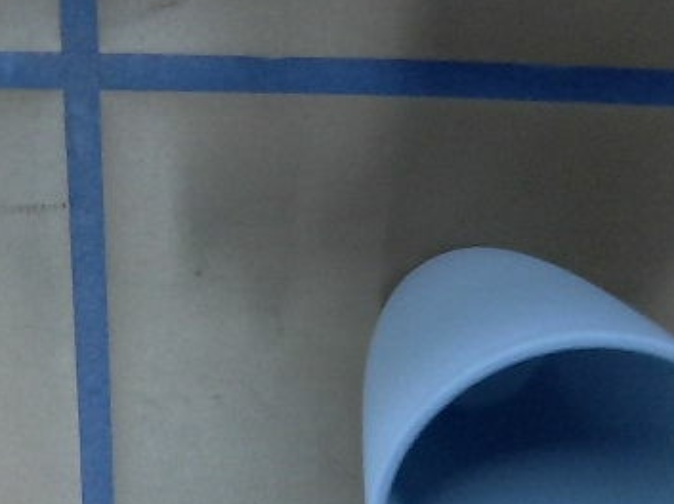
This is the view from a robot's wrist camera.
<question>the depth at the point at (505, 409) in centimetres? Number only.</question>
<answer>26.8</answer>
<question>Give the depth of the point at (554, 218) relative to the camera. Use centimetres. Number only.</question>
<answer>25.7</answer>
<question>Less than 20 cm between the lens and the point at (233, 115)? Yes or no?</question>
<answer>no</answer>
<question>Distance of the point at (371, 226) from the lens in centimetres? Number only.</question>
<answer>25.5</answer>
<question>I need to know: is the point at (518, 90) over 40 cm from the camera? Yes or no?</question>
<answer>no</answer>
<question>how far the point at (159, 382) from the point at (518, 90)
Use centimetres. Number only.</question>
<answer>13.5</answer>
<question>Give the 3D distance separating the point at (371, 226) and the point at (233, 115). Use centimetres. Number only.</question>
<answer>5.0</answer>
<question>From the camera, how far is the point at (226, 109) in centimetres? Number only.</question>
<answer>24.4</answer>
